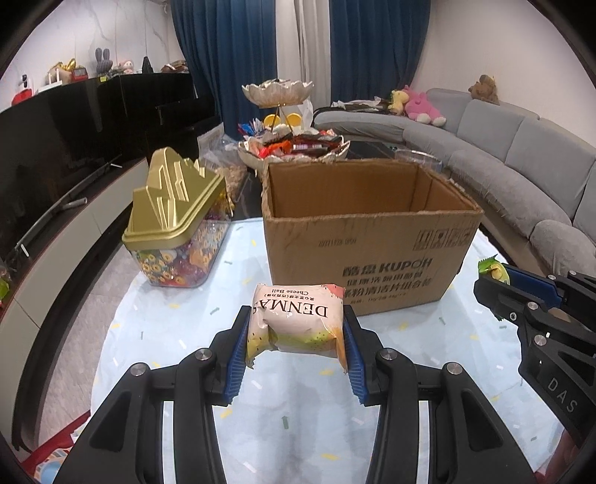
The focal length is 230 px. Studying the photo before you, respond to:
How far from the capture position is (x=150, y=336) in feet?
0.836

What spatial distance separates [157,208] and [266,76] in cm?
242.5

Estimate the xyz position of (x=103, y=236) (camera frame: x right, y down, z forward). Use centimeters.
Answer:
(-107.3, -9.5, 94.7)

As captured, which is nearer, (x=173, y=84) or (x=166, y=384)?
(x=166, y=384)

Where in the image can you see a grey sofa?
(503, 149)

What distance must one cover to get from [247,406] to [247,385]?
2.4 cm

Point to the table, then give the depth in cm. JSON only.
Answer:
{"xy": [168, 324], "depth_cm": 27.2}

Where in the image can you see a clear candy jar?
(179, 238)

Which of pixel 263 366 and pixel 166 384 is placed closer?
pixel 166 384

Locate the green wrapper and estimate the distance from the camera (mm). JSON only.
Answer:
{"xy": [492, 266], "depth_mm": 104}

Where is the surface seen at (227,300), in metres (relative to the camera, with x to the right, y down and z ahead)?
(-0.095, 0.066, 0.305)

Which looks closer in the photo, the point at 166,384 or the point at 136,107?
the point at 166,384

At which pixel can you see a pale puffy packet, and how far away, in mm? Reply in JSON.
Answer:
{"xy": [298, 322], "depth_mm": 95}

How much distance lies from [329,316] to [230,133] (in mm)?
2660

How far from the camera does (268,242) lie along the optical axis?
0.617 feet

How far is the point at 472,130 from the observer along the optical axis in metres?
1.288

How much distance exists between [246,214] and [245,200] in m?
0.068

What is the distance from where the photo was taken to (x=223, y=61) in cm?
172.7

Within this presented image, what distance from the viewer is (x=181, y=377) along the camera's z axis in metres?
0.062

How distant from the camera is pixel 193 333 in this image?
26.3 centimetres

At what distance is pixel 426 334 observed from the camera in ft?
0.800

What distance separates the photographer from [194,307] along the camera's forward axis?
0.295 metres
